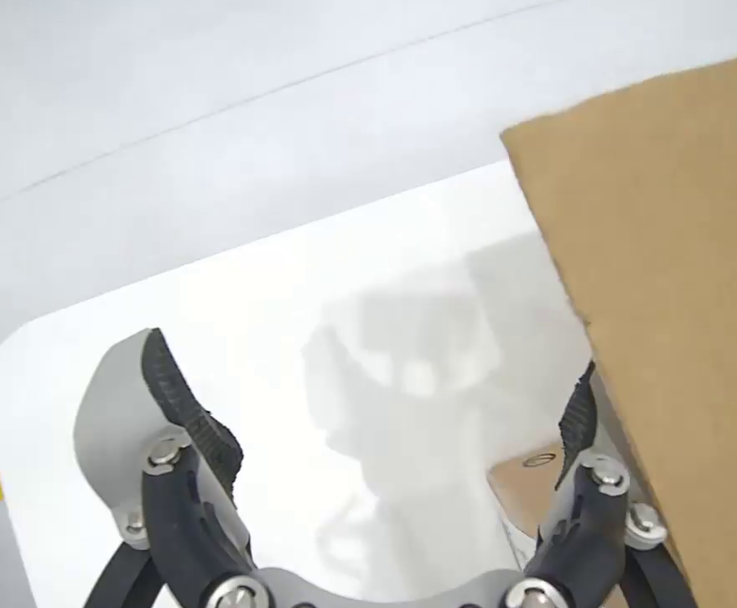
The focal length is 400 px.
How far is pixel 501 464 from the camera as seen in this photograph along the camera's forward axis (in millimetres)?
224

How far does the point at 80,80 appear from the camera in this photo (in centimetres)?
71.4

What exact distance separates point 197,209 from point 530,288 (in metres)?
0.569

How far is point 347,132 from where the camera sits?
2.192ft

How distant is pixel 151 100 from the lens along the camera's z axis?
2.302ft

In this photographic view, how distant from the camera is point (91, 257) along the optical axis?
651mm

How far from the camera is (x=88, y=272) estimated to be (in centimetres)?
64.6

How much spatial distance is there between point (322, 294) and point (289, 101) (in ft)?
1.817

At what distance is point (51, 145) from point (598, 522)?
0.901 meters

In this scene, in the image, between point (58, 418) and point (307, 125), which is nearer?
point (58, 418)

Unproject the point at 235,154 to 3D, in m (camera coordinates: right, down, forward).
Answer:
(-0.214, -0.239, 0.673)

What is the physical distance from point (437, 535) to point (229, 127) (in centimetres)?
68.1

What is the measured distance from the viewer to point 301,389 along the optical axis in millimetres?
237

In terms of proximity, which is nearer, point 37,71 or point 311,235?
point 311,235

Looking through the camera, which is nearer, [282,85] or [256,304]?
[256,304]

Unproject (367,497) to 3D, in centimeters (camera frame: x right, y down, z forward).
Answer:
(-0.1, 11.2, 22.3)

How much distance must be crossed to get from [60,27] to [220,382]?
87.7 cm

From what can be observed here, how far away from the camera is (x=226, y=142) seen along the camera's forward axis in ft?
2.227

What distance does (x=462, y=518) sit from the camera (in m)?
0.220

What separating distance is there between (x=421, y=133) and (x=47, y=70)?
0.666 metres

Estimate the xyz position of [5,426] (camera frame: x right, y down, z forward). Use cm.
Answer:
(-22.1, 7.3, 23.4)
